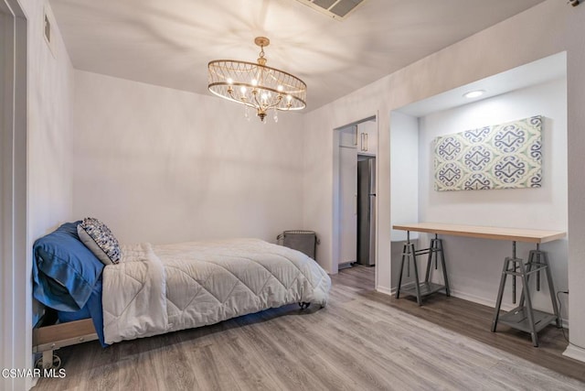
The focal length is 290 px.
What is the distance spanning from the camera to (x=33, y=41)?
1756 millimetres

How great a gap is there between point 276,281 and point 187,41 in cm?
231

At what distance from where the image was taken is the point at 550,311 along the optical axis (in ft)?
8.21

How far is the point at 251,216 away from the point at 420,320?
2.56m

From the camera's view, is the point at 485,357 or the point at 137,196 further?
the point at 137,196

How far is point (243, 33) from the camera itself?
8.13 ft

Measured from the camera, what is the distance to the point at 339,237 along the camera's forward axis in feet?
14.4

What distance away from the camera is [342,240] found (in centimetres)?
447

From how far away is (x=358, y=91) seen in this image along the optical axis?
3.70 m

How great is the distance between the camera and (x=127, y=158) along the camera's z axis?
344 cm

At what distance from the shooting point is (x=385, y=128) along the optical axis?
3320mm

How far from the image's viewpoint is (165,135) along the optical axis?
3654mm

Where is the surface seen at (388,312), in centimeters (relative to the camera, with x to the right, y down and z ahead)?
(93, 112, 275)

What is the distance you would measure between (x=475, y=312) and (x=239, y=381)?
2.32 metres

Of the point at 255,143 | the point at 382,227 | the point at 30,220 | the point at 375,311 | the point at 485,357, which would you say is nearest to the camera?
the point at 30,220

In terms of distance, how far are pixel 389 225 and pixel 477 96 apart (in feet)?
5.19

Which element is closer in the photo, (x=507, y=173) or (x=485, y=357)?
(x=485, y=357)

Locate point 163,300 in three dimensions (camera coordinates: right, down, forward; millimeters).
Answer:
(-935, 760, 2066)

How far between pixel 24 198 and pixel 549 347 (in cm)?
359

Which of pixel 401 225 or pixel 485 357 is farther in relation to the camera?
pixel 401 225

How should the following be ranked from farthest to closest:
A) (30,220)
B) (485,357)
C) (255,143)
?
(255,143), (485,357), (30,220)

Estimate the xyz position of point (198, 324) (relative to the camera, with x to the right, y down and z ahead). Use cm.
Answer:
(-72, 99, 220)

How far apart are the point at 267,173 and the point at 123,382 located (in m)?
3.11
